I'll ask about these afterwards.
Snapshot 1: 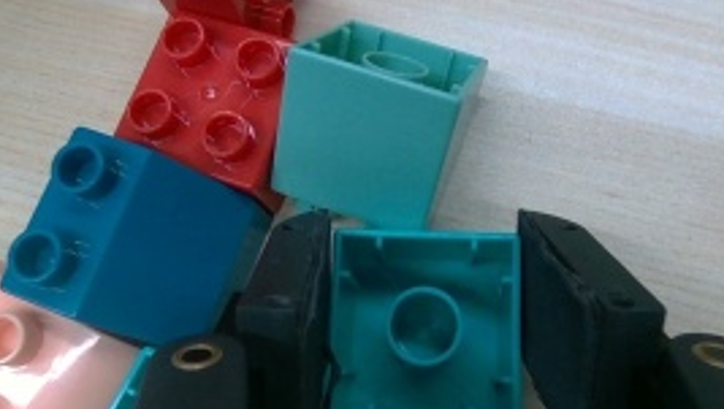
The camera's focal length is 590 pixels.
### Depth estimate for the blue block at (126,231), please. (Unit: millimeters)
around 102mm

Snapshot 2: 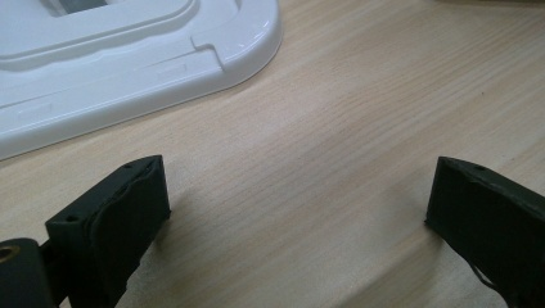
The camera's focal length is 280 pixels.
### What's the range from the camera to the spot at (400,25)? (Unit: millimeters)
around 140mm

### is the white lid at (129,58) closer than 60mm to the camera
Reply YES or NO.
NO

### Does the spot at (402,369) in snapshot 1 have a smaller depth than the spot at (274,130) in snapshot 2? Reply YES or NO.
YES

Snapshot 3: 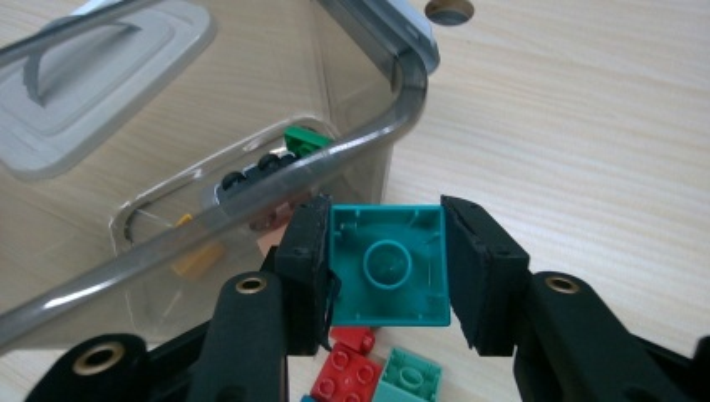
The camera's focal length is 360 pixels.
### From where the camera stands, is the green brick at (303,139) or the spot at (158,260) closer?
the spot at (158,260)

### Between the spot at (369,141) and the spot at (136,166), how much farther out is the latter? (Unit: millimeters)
around 169mm

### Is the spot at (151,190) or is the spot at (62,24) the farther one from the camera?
the spot at (151,190)

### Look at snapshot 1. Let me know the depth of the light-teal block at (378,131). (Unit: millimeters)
around 103mm

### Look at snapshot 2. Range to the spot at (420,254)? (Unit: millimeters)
around 91mm

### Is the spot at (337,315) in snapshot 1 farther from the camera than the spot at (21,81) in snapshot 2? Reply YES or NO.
NO

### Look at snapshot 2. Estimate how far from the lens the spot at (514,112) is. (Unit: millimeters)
around 116mm

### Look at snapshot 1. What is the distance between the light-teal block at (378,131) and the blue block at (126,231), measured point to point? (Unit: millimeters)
around 47mm

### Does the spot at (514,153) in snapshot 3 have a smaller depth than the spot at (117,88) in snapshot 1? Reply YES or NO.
NO

